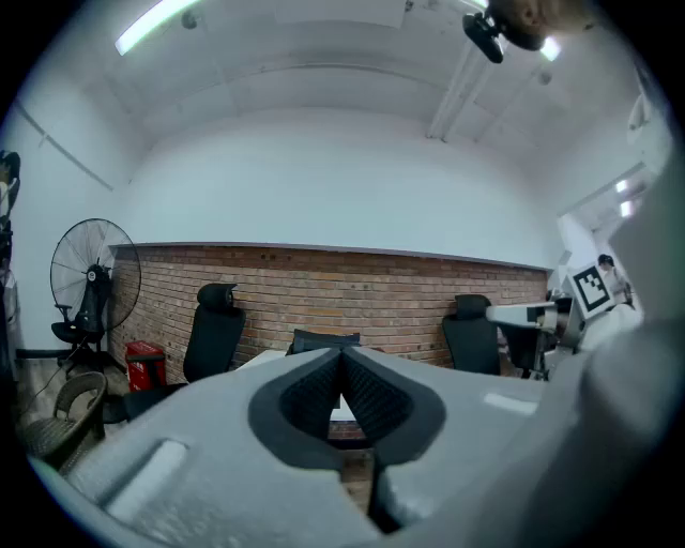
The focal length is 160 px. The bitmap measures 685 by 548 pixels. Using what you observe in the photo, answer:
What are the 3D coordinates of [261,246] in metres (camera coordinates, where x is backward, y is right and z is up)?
(-1.075, -0.578, 0.183)

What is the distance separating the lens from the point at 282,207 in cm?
98.1

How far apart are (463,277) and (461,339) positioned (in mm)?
513

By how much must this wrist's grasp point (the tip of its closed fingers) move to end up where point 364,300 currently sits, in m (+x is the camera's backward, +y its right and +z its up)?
(-0.941, 0.135, -0.132)

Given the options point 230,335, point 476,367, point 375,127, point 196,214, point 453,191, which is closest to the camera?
point 230,335

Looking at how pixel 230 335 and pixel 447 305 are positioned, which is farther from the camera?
pixel 447 305

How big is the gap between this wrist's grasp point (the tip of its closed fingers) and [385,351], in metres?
1.035

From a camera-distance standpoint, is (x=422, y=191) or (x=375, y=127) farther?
(x=375, y=127)

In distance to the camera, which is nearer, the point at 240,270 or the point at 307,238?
the point at 307,238

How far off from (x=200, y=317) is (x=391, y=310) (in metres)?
1.269

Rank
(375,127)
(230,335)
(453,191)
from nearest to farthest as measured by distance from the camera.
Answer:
(230,335) → (453,191) → (375,127)

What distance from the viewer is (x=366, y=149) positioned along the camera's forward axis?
1106mm

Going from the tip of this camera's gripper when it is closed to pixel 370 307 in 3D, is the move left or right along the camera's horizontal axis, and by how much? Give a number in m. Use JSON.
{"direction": "right", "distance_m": 0.177}

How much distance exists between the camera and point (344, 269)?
1.084 m

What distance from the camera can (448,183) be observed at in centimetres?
109.8

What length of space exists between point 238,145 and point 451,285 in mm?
2186

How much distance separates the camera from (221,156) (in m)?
1.052

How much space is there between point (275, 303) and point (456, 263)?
140.2 centimetres

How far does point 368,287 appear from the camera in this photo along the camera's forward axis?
1071mm

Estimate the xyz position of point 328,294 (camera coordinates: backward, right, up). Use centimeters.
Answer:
(-104.2, -9.6, -14.8)

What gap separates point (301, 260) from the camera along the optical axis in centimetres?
107.6

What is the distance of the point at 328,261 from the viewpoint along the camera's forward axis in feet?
3.567

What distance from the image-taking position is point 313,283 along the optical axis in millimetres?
1052

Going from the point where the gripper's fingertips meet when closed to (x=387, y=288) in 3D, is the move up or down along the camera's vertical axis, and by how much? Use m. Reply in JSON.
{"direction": "down", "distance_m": 0.057}

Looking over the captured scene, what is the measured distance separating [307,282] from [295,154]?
99.1 cm

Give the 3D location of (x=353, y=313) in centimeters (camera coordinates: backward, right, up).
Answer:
(-102.9, 7.1, -26.6)

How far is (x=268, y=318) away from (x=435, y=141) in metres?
2.110
